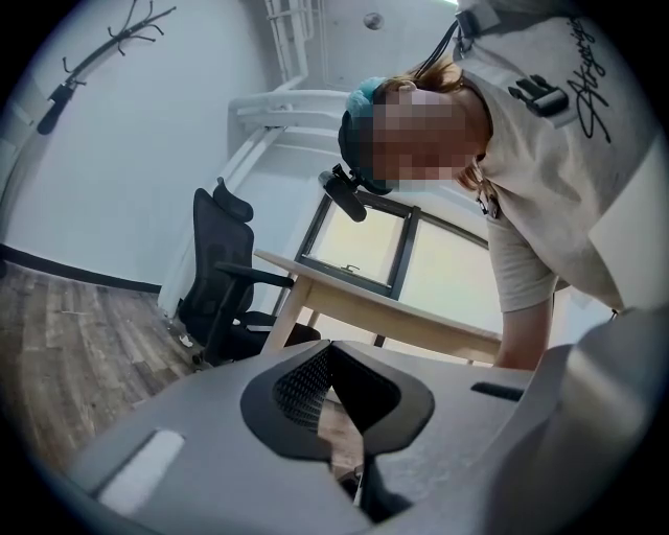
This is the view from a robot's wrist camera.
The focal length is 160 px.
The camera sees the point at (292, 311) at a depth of 37.1 centimetres.
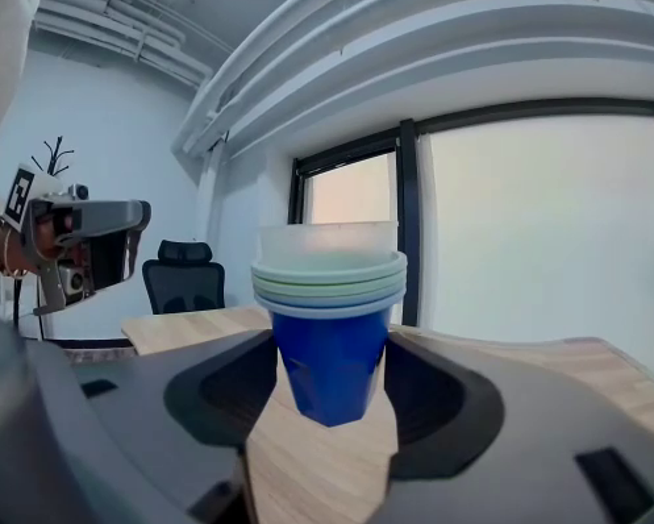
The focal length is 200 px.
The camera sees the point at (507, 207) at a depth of 70.7 centimetres.
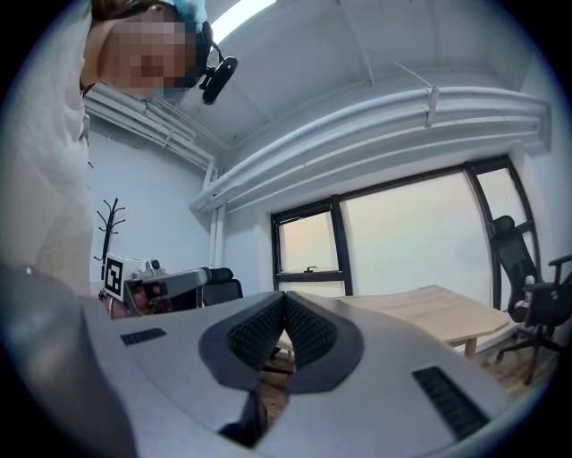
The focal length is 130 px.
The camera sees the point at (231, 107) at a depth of 162.0 centimetres.
